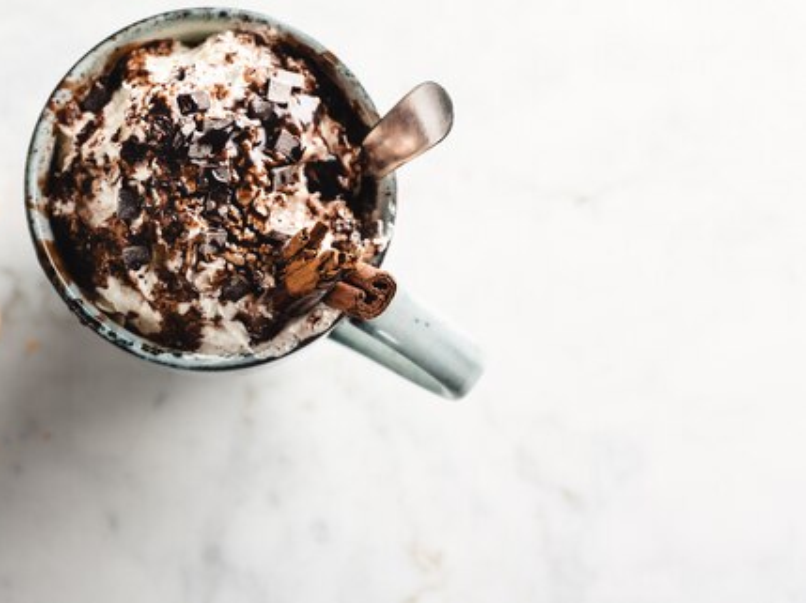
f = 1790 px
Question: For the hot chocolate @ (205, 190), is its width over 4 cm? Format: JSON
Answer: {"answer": true}

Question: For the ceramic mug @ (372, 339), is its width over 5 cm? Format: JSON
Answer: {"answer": true}

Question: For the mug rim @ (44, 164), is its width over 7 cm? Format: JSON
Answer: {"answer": true}

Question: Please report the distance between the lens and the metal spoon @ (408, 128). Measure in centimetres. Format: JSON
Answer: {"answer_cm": 43.4}

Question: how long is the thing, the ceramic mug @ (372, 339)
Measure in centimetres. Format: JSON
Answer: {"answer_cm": 12.7}

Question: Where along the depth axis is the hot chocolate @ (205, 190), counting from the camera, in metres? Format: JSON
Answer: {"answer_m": 0.426}

